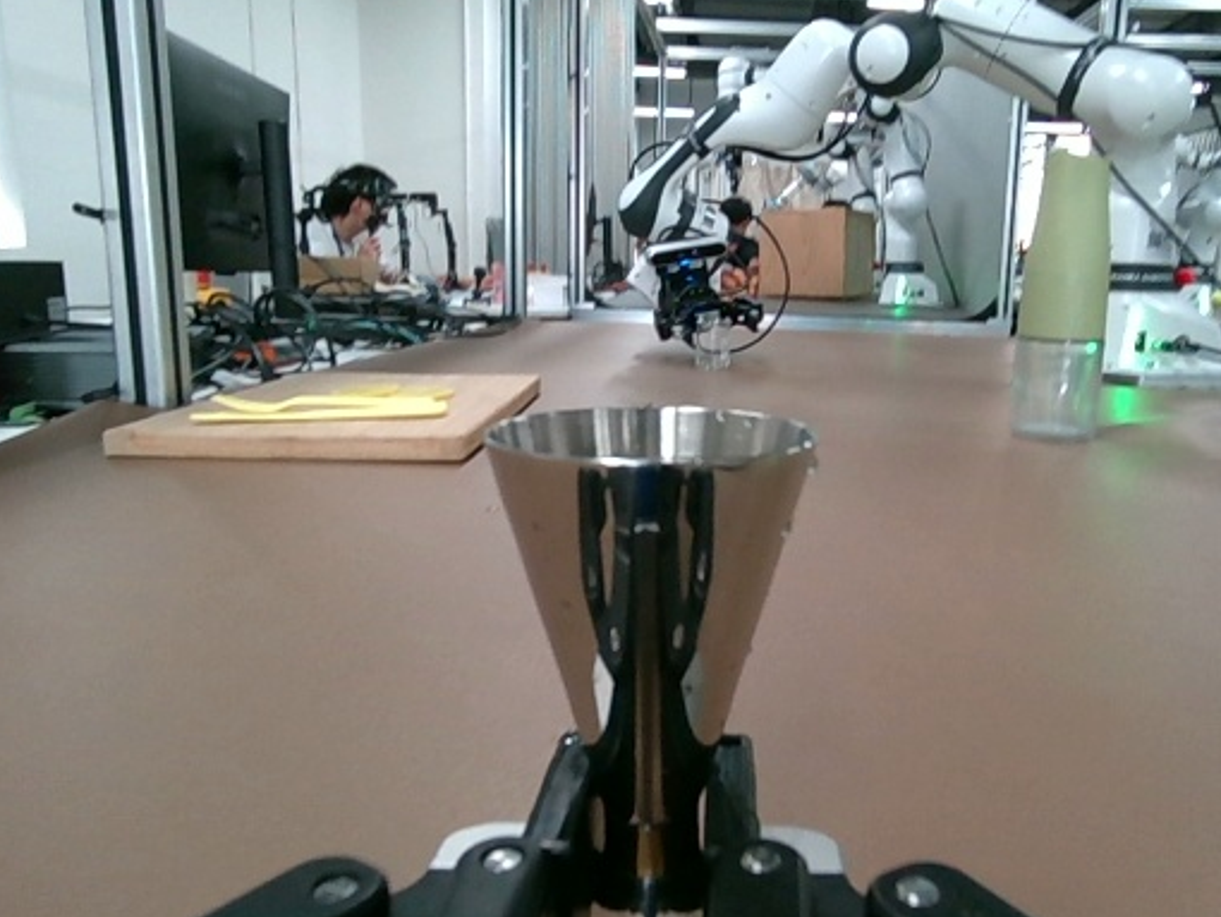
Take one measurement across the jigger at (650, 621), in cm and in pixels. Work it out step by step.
True size ≈ 8.5 cm
Edges: (650, 408), (650, 915)
Apparent size = 915 - 408 = 507 px
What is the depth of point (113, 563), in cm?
40.8
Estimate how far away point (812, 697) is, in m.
0.301
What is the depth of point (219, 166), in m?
1.328
